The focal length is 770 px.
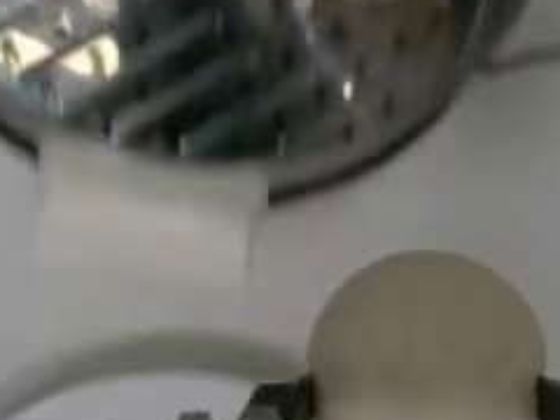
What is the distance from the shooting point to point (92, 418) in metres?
0.472

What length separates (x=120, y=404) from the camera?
1.556ft

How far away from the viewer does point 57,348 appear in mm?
498

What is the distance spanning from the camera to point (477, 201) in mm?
537

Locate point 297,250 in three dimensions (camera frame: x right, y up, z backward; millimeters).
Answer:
(13, -27, -518)

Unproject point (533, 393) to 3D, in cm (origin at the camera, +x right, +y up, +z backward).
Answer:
(7.5, -5.4, -21.7)

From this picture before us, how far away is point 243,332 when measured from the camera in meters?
0.507

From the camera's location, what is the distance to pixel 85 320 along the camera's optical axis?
1.652ft

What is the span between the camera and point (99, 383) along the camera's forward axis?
48.1 cm

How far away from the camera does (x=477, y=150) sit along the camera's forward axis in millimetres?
544

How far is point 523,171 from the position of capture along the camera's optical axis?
548mm
